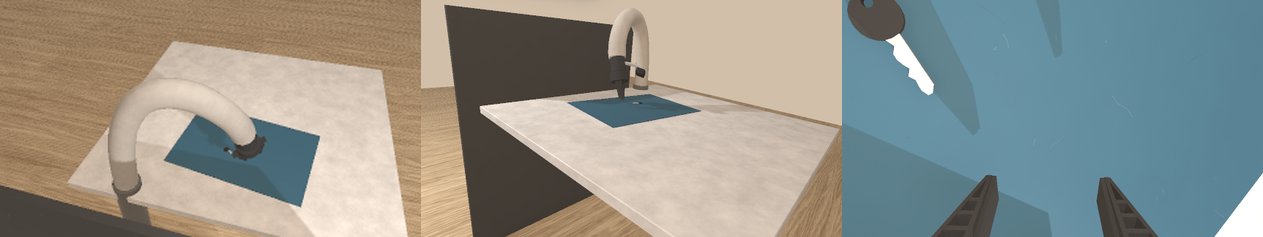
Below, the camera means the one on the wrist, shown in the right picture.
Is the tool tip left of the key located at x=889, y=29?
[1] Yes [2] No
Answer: 2
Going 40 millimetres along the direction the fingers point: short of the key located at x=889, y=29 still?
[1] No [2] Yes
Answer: 1
